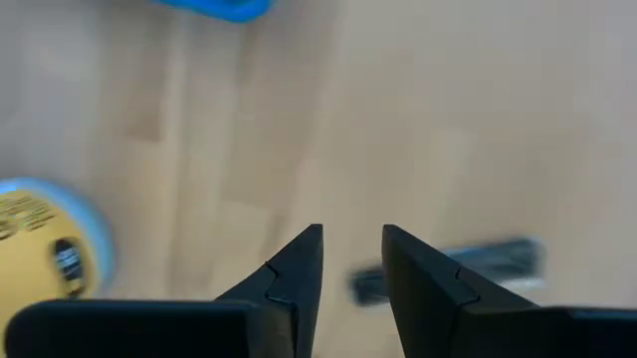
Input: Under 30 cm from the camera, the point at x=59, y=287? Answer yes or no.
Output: Yes
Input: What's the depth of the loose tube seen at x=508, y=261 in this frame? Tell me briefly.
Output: The loose tube seen at x=508, y=261 sits 20.9 cm from the camera.
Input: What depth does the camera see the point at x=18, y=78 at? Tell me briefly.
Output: The distance between the lens and the point at x=18, y=78 is 20.0 cm.
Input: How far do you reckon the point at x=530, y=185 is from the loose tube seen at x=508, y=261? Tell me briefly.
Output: distance from the point at x=530, y=185 to the loose tube seen at x=508, y=261 is roughly 5.1 cm
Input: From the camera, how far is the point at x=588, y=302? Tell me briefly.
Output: The depth of the point at x=588, y=302 is 21.6 cm.
